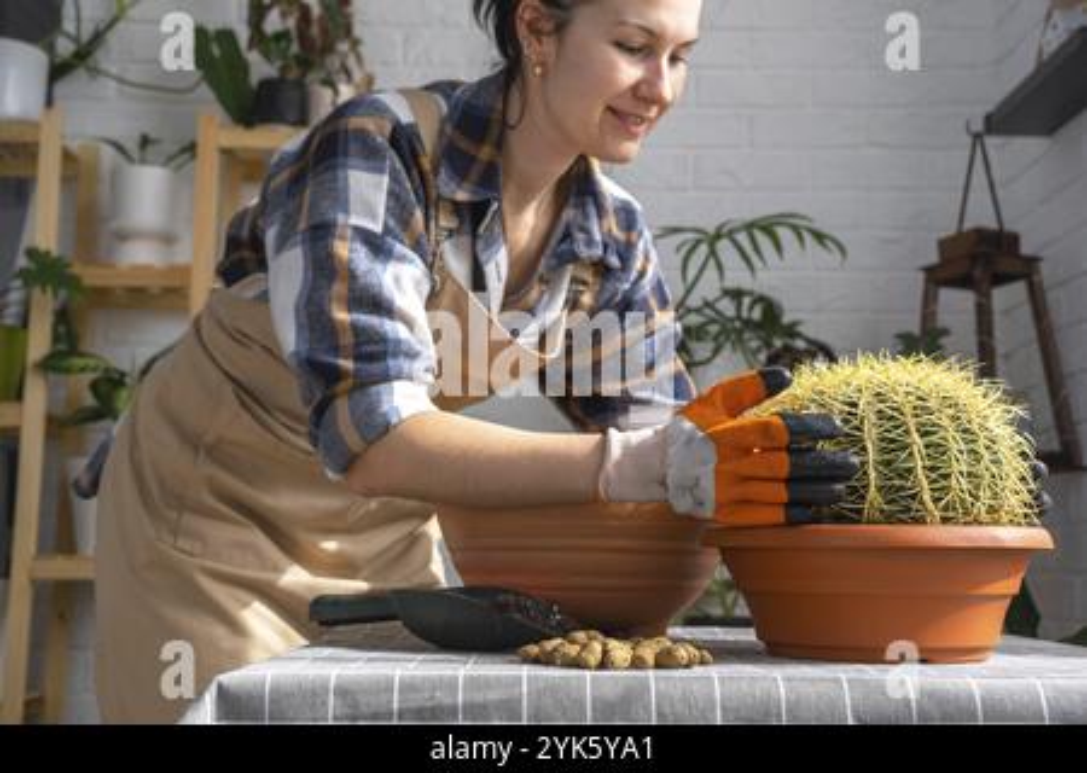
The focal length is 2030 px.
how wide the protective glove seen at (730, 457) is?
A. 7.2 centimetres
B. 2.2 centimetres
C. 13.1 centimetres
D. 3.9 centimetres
C
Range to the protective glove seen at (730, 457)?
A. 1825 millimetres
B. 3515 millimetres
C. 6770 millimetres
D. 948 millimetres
A
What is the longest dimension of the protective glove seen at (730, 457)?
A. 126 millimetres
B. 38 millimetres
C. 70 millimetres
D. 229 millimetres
D
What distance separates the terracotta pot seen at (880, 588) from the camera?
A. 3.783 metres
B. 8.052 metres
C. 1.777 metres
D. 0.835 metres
C
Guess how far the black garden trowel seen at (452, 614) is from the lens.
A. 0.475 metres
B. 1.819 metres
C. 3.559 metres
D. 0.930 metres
B
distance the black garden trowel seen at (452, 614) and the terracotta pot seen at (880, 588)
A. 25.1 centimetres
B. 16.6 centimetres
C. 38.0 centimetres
C
